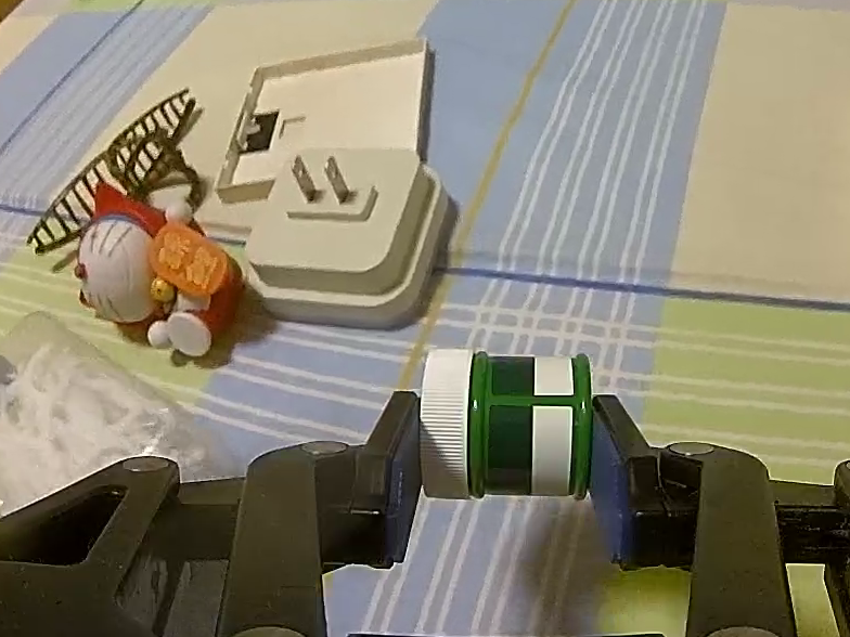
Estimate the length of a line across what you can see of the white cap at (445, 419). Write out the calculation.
Actual size ≈ 2.5 cm
Edge pixels: (443, 497), (447, 350)
Apparent size = √((447 − 443)² + (497 − 350)²) = 147 px
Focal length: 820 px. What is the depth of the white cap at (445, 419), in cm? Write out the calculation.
Depth = focal length × actual size ÷ apparent size = 820 × 2.5 ÷ 147 = 13.9 cm
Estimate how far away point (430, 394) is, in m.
0.133
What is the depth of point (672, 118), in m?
0.322
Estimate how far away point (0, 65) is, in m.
0.469
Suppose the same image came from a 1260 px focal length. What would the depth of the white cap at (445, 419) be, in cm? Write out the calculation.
Depth = focal length × actual size ÷ apparent size = 1260 × 2.5 ÷ 147 = 21.4 cm
